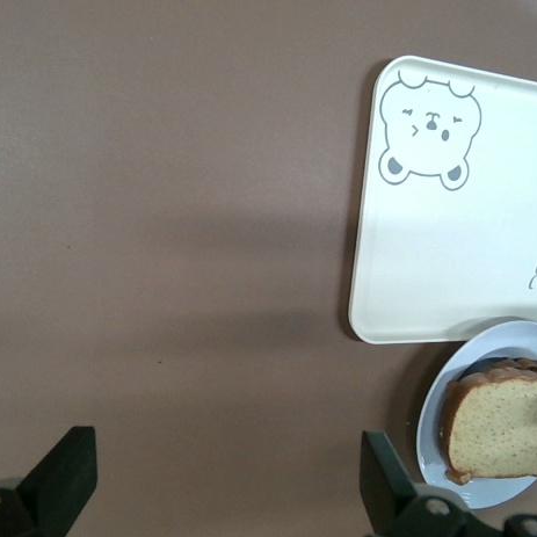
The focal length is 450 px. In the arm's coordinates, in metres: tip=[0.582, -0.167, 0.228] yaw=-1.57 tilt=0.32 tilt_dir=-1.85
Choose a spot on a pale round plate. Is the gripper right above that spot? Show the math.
Pale round plate: pixel (515, 339)
Going straight down, the gripper lands at: (161, 311)
Offset right in the picture ≈ 0.369 m
Offset up in the picture ≈ -0.058 m
Picture right, in the arm's axes = (cos(yaw), sin(yaw)) = (cos(-1.57), sin(-1.57)) = (0.001, -1.000)
Picture up, in the arm's axes = (-sin(yaw), cos(yaw)) = (1.000, 0.001)
Move = offset right × picture right + offset up × picture up = 0.369 × (0.001, -1.000) + (-0.058) × (1.000, 0.001) = (-0.058, -0.369) m
Goal = tip + move = (0.582, -0.167) + (-0.058, -0.369) = (0.524, -0.536) m
Length of the move = √((-0.058)² + (-0.369)²) = 0.374 m
Lined up (within 0.02 m)? 0.374 ≥ 0.02, so no
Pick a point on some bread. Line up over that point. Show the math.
Bread: pixel (502, 429)
Going straight down, the gripper lands at: (161, 311)
Offset right in the picture ≈ 0.321 m
Offset up in the picture ≈ -0.136 m
Picture right, in the arm's axes = (cos(yaw), sin(yaw)) = (cos(-1.57), sin(-1.57)) = (0.001, -1.000)
Picture up, in the arm's axes = (-sin(yaw), cos(yaw)) = (1.000, 0.001)
Move = offset right × picture right + offset up × picture up = 0.321 × (0.001, -1.000) + (-0.136) × (1.000, 0.001) = (-0.136, -0.321) m
Goal = tip + move = (0.582, -0.167) + (-0.136, -0.321) = (0.446, -0.488) m
Length of the move = √((-0.136)² + (-0.321)²) = 0.349 m
Lined up already (within 0.02 m)? 0.349 ≥ 0.02, so no
